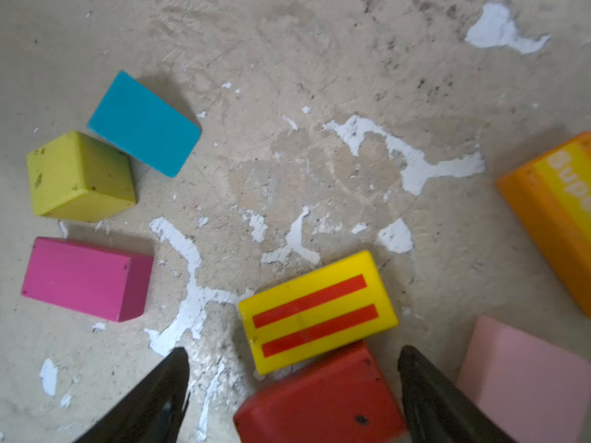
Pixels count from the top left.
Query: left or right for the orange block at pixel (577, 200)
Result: right
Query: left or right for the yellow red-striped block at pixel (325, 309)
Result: right
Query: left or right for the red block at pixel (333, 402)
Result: right
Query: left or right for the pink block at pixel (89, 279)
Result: left
